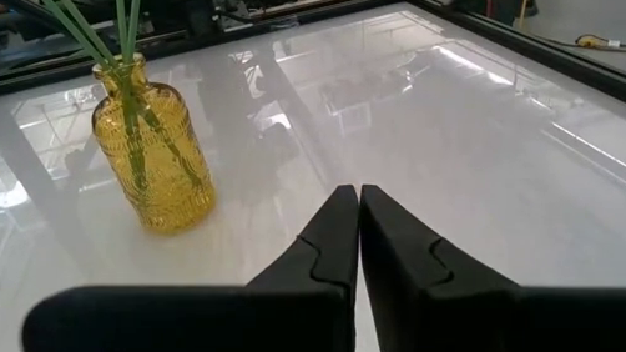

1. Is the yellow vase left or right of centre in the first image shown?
left
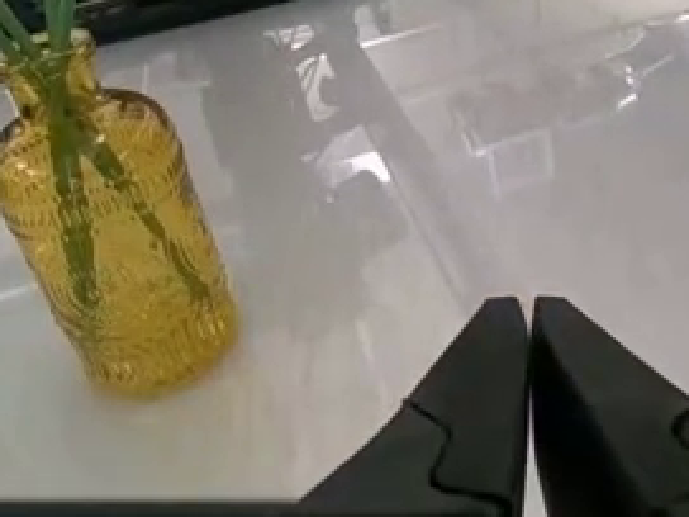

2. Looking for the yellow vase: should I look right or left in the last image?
left
